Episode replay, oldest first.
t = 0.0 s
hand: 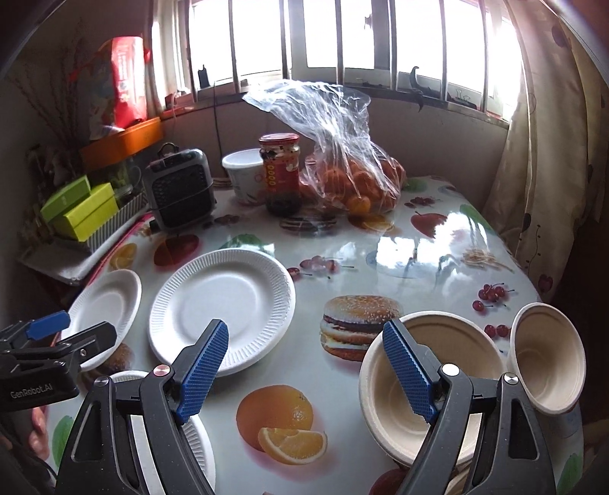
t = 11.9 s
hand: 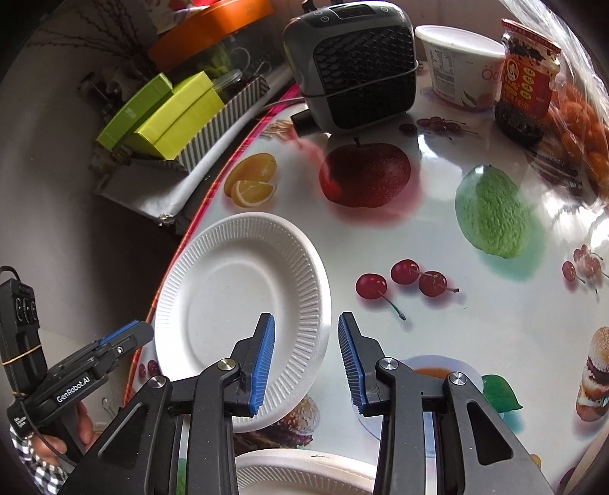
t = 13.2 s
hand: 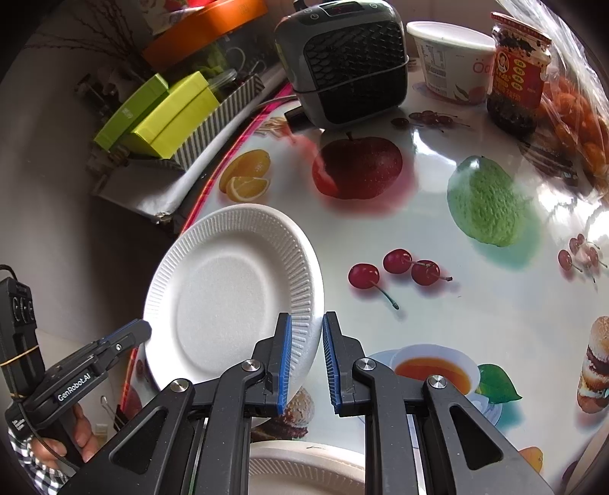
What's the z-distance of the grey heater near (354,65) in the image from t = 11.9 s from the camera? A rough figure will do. 5 in
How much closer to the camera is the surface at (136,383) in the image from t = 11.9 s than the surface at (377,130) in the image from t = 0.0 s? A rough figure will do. 13 in
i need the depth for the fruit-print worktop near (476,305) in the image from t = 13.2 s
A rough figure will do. 5 in
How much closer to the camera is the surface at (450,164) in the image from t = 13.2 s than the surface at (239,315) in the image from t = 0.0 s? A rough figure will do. 3 in
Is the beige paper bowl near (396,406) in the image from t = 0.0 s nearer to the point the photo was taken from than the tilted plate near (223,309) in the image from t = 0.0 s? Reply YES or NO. YES
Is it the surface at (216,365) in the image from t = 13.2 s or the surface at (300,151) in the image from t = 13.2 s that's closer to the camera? The surface at (216,365) in the image from t = 13.2 s
